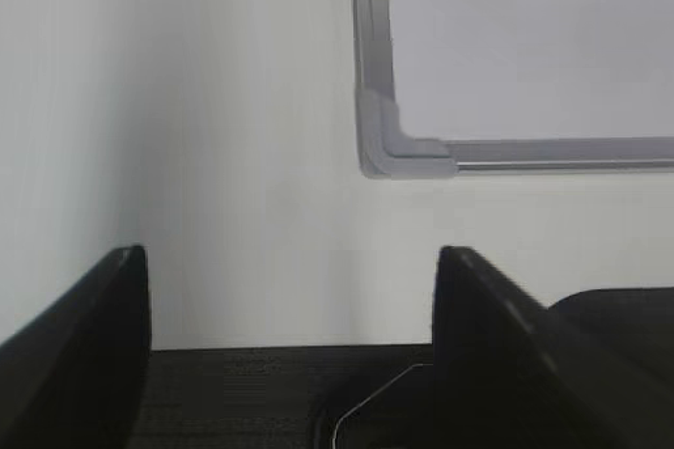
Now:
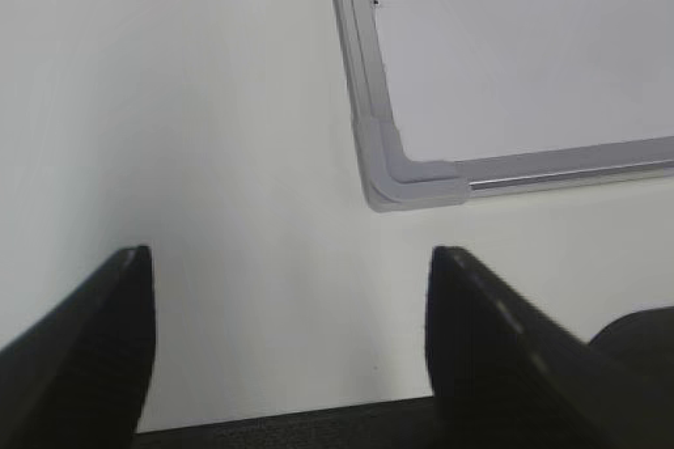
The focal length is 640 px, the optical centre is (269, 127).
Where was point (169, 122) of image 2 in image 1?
[186, 79]
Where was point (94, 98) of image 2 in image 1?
[117, 49]
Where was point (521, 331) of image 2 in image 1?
on the gripper
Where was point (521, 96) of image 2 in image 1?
[517, 82]
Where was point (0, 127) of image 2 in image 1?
[29, 70]
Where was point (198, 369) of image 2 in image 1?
[199, 306]
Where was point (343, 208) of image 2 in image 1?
[339, 175]
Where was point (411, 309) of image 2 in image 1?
[390, 271]
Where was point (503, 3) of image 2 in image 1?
out of view
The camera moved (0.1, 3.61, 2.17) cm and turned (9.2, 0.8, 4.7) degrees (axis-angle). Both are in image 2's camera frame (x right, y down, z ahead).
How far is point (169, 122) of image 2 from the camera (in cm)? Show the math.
Match in image 1: (186, 79)
Lens distortion: small
Without the rotation = (186, 79) rotated by (-9.2, -0.8, -4.7) degrees = (177, 189)
Disparity in y = 189 − 122 = 67 px
Pixels from centre = 189 − 127 = 62 px
Depth = (focal length × move down − pixels from centre × move ahead) / disparity = (640 × 3.61 − 62 × 2.17) / 67 = (2310.4 − 134.54) / 67 = 2175.86 / 67 = 32.5 cm
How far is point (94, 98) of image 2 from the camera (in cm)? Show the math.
Match in image 1: (117, 49)
Lens distortion: small
Without the rotation = (117, 49) rotated by (-9.2, -0.8, -4.7) degrees = (107, 165)
Disparity in y = 165 − 98 = 67 px
Pixels from centre = 165 − 127 = 38 px
Depth = (focal length × move down − pixels from centre × move ahead) / disparity = (640 × 3.61 − 38 × 2.17) / 67 = (2310.4 − 82.46) / 67 = 2227.94 / 67 = 33.3 cm
